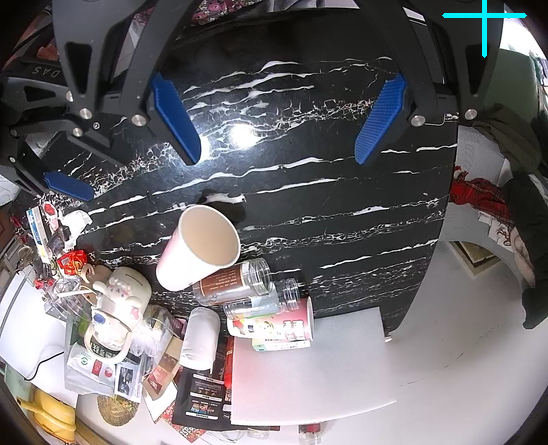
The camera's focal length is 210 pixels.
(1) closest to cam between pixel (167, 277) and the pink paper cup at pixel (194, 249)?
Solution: That's the pink paper cup at pixel (194, 249).
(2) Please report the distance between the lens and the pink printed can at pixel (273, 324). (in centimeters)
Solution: Maybe 35.2cm.
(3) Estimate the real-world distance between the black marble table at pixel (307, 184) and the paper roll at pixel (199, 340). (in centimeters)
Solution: About 36.4cm, straight-line.
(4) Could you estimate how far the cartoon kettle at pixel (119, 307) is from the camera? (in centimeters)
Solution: About 27.1cm.
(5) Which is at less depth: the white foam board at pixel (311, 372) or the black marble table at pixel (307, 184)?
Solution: The black marble table is nearer.
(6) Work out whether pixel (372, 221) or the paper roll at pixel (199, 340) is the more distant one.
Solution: My answer is the paper roll at pixel (199, 340).
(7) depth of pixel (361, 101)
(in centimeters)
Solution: Roughly 20.1cm from the viewpoint.
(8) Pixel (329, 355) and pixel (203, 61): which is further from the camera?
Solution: Pixel (329, 355) is the more distant one.
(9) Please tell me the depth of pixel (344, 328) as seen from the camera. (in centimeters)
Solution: Looks like 42.7cm.
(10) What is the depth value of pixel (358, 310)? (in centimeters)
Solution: Maybe 44.9cm.
